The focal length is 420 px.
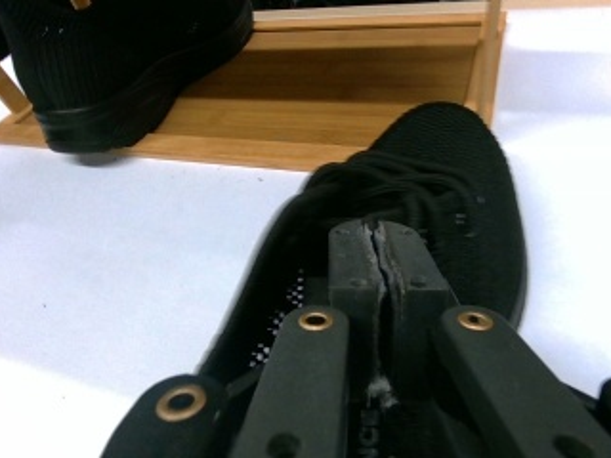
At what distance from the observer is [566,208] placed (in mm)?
226

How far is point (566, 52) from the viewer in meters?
0.322

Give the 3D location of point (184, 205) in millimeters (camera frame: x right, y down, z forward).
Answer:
(-86, -17, 302)

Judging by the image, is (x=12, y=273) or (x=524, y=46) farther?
(x=524, y=46)

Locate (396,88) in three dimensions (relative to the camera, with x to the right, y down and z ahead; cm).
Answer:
(7.4, -11.4, 33.1)

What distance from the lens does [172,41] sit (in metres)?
0.374

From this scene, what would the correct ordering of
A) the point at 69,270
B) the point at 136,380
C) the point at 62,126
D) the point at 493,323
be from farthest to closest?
1. the point at 62,126
2. the point at 69,270
3. the point at 136,380
4. the point at 493,323

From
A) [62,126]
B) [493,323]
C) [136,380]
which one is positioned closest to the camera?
[493,323]

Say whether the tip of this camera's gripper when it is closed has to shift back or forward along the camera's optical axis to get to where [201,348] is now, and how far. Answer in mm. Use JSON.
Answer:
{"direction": "forward", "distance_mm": 111}

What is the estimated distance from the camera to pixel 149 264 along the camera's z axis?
10.68 inches

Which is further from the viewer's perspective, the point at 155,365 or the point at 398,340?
the point at 155,365

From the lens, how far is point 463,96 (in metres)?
0.304

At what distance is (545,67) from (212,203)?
27.7 centimetres

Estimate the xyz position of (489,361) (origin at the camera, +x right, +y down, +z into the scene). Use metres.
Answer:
(0.028, 0.020, 0.061)

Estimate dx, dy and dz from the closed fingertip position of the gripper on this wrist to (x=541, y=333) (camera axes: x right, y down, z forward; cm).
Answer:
(9.3, 4.2, 7.4)

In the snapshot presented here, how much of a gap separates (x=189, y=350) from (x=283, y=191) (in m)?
0.120

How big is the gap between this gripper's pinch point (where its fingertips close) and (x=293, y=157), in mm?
195

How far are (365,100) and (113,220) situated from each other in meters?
0.211

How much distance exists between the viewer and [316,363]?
6.3cm

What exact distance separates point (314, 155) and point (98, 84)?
174 millimetres

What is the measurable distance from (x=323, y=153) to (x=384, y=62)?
131 millimetres

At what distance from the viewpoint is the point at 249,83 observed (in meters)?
0.390

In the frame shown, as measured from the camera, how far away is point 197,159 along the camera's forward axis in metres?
0.329

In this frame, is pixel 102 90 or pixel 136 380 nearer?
pixel 136 380

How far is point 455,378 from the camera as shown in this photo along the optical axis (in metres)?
0.064

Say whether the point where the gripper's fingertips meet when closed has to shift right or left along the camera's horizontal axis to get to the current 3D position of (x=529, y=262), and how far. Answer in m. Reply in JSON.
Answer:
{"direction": "right", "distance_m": 0.101}
